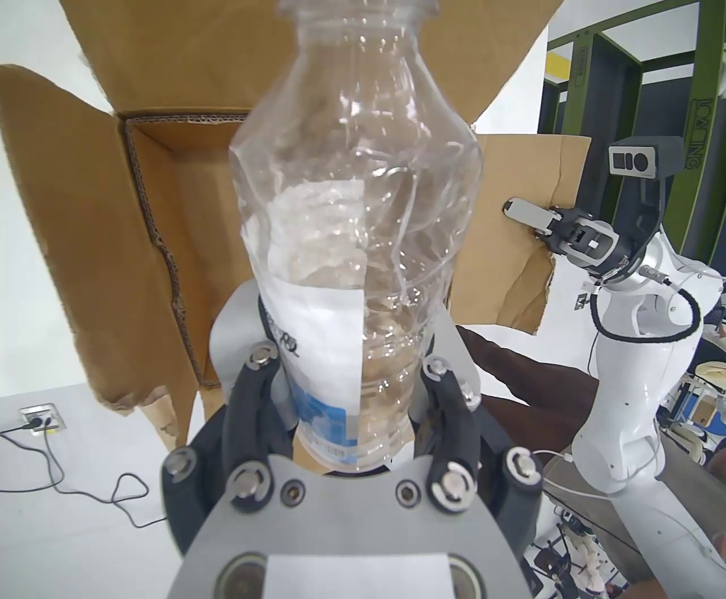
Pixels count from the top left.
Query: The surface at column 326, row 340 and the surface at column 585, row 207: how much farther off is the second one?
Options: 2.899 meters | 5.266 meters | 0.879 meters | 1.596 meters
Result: 0.879 meters
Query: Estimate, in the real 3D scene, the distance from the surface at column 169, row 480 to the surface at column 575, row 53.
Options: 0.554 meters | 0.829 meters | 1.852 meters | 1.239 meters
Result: 1.239 meters
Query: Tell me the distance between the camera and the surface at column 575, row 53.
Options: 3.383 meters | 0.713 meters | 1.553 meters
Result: 0.713 meters
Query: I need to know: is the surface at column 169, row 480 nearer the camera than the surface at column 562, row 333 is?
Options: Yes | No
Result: Yes
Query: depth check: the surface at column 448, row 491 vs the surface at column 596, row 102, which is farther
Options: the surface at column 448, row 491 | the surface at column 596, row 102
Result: the surface at column 596, row 102
